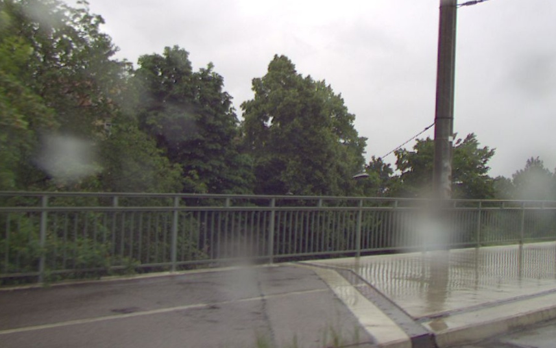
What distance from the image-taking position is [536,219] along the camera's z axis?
61.5 feet

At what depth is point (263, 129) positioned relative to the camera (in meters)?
45.5

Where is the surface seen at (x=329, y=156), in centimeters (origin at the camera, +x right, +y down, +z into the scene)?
(355, -117, 4527)

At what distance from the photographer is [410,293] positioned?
8692mm

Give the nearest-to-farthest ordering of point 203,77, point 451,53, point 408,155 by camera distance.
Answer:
point 451,53
point 203,77
point 408,155

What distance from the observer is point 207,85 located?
37527 mm

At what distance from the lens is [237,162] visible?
37.7 metres

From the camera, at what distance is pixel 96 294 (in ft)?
25.7

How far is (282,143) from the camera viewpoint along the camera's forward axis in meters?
43.9

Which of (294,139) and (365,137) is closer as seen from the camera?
(294,139)

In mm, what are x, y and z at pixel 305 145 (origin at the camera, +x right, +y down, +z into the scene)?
(1889, -1835, 44455)

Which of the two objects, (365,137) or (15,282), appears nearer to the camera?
(15,282)

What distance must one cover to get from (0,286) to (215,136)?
27947mm

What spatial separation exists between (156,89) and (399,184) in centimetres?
2476

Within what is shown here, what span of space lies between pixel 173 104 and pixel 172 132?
63.8 inches

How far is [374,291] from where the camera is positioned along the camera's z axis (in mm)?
8627

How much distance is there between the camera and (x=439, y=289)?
9.10 metres

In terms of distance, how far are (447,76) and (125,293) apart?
35.7ft

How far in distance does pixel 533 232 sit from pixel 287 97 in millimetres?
26586

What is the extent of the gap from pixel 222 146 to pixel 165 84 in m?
4.73

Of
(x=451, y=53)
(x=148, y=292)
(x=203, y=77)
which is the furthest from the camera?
(x=203, y=77)

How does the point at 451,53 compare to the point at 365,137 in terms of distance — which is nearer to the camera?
the point at 451,53

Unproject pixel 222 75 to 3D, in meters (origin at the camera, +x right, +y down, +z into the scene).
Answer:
(-3.30, -5.61, 38.32)
